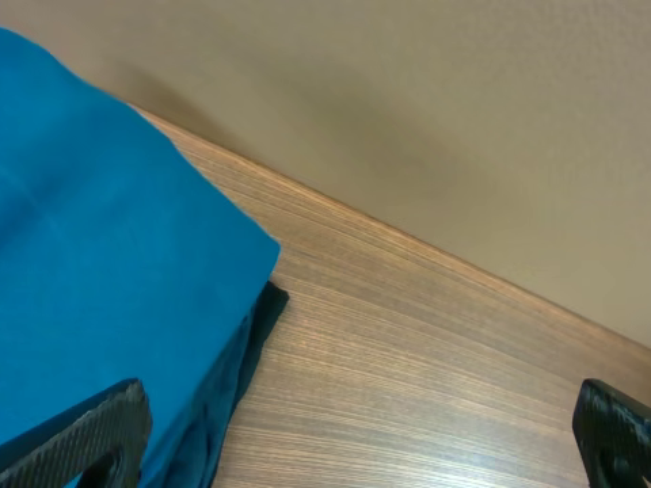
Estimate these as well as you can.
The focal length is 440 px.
Of point <86, 73> and point <608, 46>, which one is farther from the camera? Format: JSON
Answer:
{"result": "point <86, 73>"}
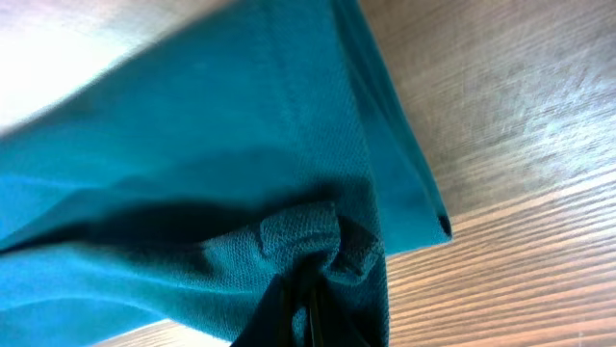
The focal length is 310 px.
Of point <235, 72> and point <461, 220>, which one is farther from the camera? Format: JSON
Answer:
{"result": "point <461, 220>"}
